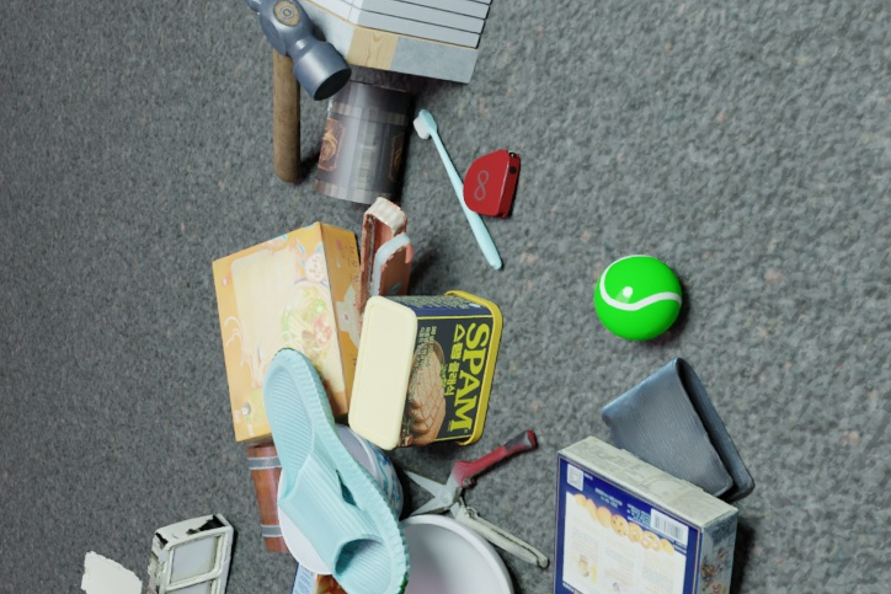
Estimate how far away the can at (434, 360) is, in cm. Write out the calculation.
Endpoints: (422, 296), (422, 446)
Actual span ≈ 13.5 cm
Span in pixels = 446 − 296 = 150 px
Focal length ≈ 1130 px
Depth = focal length × actual span ÷ span in pixels = 1130 × 13.5 ÷ 150 = 101.7 cm
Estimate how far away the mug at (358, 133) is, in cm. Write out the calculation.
Endpoints: (376, 84), (352, 202)
Actual span ≈ 11.7 cm
Span in pixels = √((376 − 352)² + (202 − 84)²) = 120 px
Depth = focal length × actual span ÷ span in pixels = 1130 × 11.7 ÷ 120 = 110.2 cm
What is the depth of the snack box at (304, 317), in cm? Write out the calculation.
Endpoints: (267, 240), (267, 436)
Actual span ≈ 20.1 cm
Span in pixels = 436 − 240 = 196 px
Depth = focal length × actual span ÷ span in pixels = 1130 × 20.1 ÷ 196 = 115.9 cm
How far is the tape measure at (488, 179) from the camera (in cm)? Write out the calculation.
Endpoints: (500, 149), (500, 218)
Actual span ≈ 6.1 cm
Span in pixels = 218 − 149 = 69 px
Depth = focal length × actual span ÷ span in pixels = 1130 × 6.1 ÷ 69 = 99.9 cm
